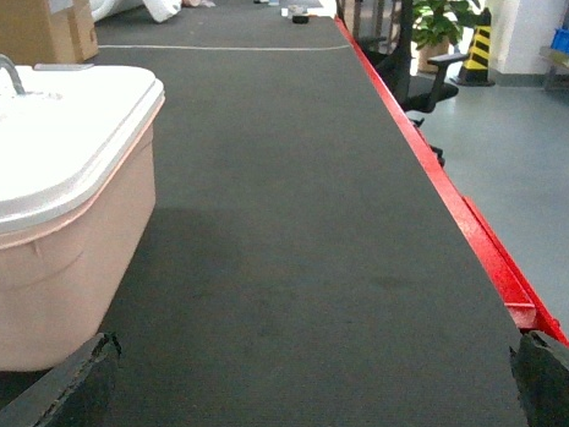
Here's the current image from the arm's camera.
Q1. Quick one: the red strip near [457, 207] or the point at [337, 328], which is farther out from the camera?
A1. The red strip near [457, 207]

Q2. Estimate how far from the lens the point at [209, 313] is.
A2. 43.2 cm

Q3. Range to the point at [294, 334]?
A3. 41.3 cm

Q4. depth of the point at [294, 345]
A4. 40.1 cm

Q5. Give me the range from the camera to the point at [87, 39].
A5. 135.2 cm

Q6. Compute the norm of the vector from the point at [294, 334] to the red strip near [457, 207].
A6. 32.2 cm

